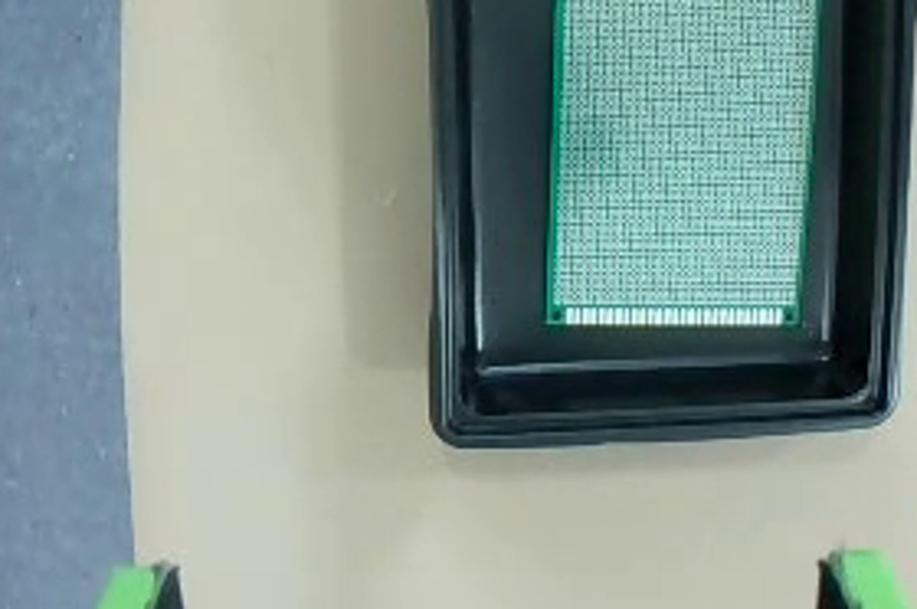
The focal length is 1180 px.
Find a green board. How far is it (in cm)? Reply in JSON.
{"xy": [686, 40], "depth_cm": 34.2}
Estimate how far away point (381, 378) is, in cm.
36.3
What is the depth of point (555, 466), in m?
0.372
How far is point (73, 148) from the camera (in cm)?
121.6
